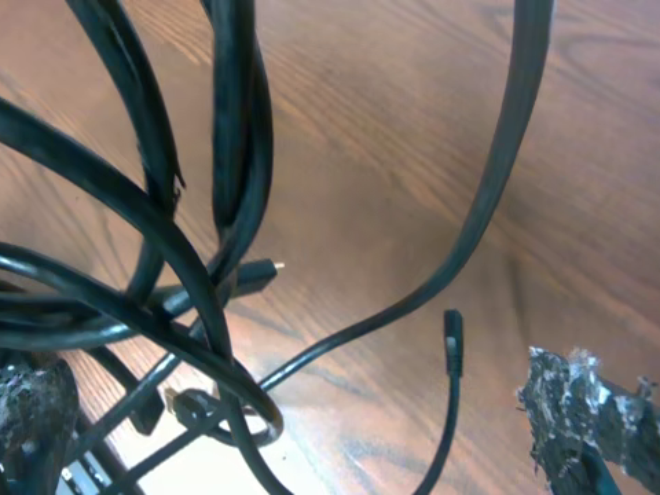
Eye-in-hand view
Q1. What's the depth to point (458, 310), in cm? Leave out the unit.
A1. 41.5

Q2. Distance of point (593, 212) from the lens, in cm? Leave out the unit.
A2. 43.0

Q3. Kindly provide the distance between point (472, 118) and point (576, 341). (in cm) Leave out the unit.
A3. 24.1

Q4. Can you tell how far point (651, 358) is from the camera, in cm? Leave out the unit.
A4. 38.0

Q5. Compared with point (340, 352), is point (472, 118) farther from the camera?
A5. Yes

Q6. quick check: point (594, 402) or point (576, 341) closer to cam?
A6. point (594, 402)

